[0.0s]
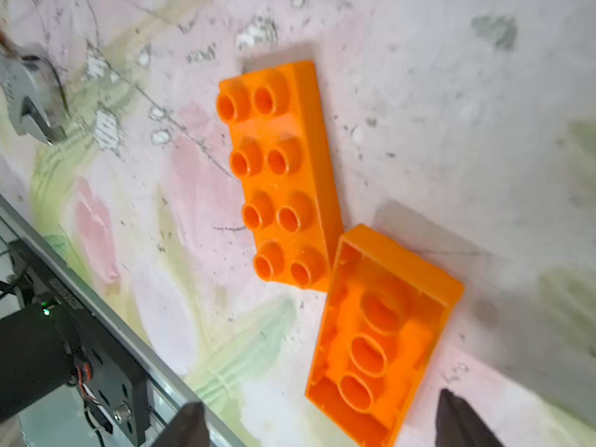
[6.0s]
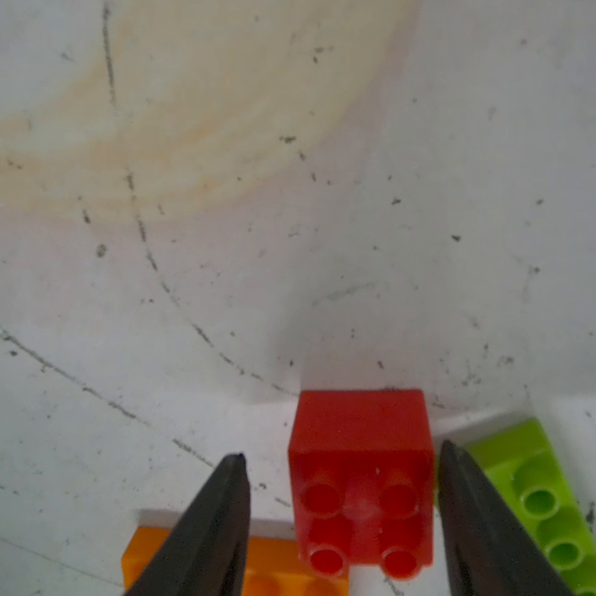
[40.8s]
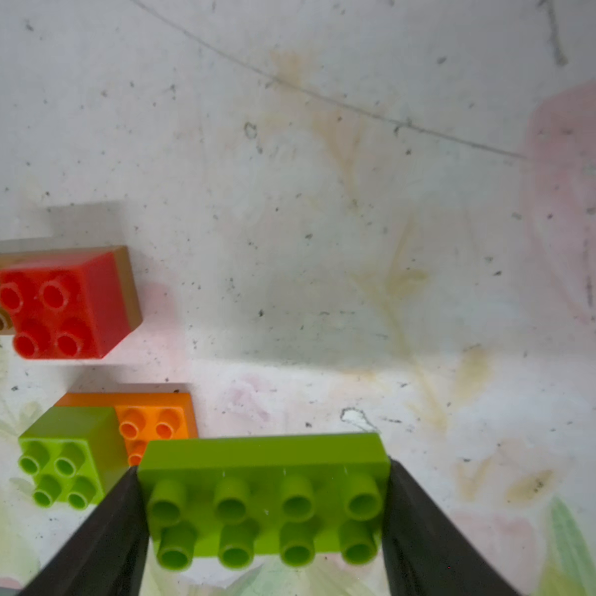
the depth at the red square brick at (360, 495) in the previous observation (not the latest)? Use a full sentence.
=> The depth of the red square brick at (360, 495) in the previous observation (not the latest) is 90 millimetres.
